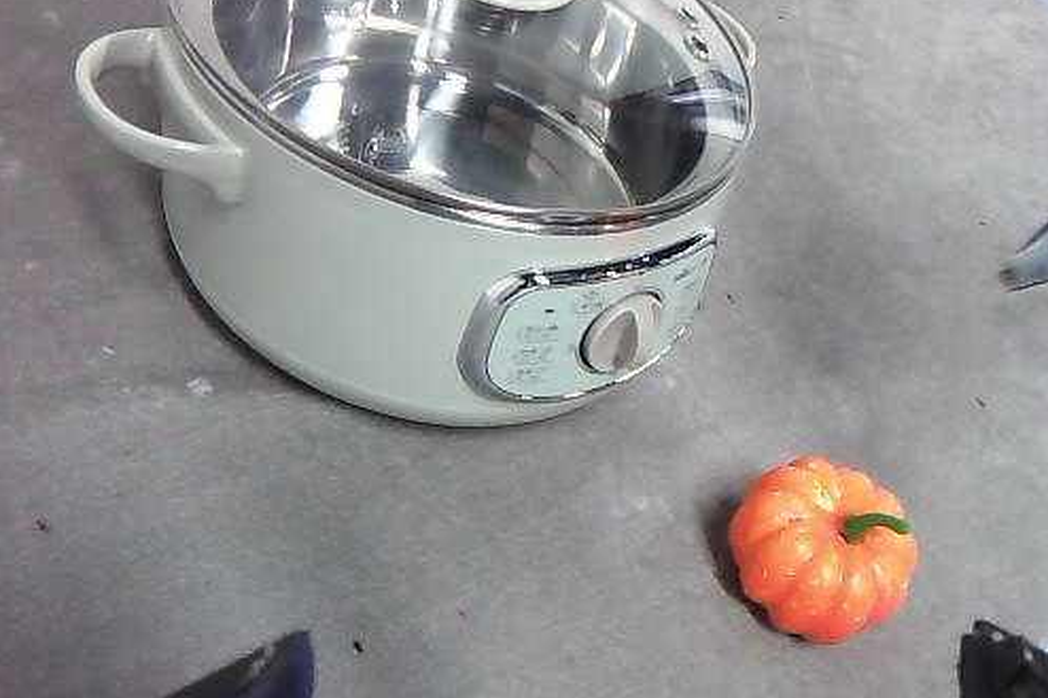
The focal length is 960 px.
How far away from the viewer does the pot sit?
Options: 48.3 centimetres | 22.0 centimetres
48.3 centimetres

Looking at the orange pumpkin, how wide is it?
Options: 8.5 centimetres | 14.6 centimetres | 2.9 centimetres | 5.0 centimetres
8.5 centimetres

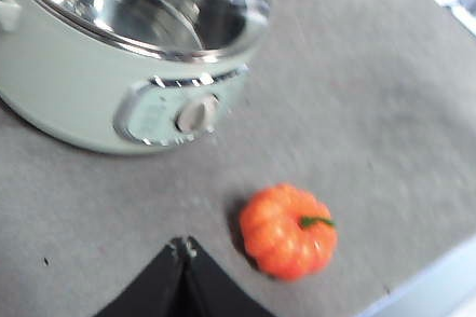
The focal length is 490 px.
How far away from the viewer does the round knob near (198, 113) sit?
Options: 39.2 centimetres | 79.1 centimetres
39.2 centimetres

